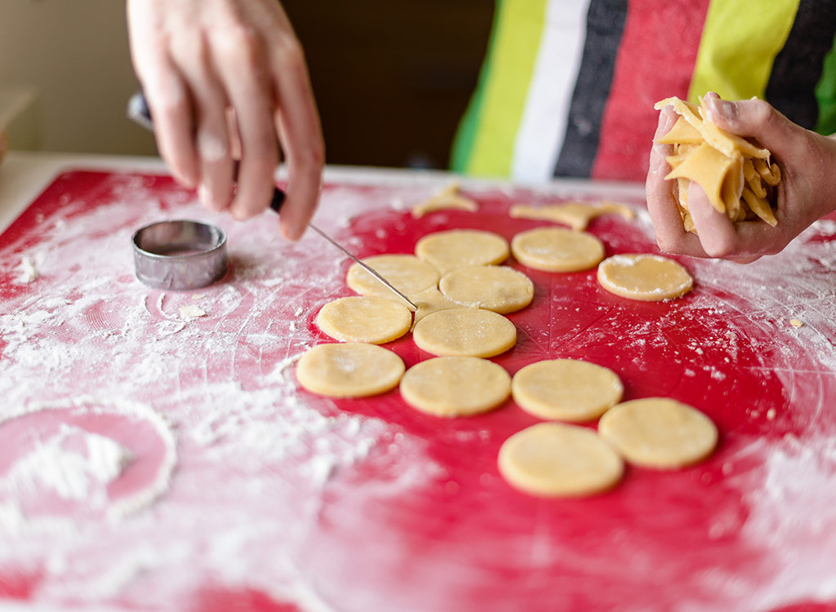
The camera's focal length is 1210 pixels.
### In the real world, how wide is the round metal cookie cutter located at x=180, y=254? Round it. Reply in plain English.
The span of the round metal cookie cutter located at x=180, y=254 from edge to edge is 5 cm.

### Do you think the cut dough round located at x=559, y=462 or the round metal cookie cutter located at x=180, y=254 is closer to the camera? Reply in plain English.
Comparing the cut dough round located at x=559, y=462 with the round metal cookie cutter located at x=180, y=254, the nearer to the camera is the cut dough round.

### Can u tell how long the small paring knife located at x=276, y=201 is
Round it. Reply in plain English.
Physically, the small paring knife located at x=276, y=201 is about 18 cm in length.

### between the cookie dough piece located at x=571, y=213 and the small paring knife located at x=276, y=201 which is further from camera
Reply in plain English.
Of the pair the cookie dough piece located at x=571, y=213 and the small paring knife located at x=276, y=201, the one farther out is the cookie dough piece.

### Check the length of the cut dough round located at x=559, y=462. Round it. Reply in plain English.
The longest measurement of the cut dough round located at x=559, y=462 is around 6 cm.

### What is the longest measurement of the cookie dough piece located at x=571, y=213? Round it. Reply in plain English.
Judging from the image, the cookie dough piece located at x=571, y=213 is about 8 cm long.

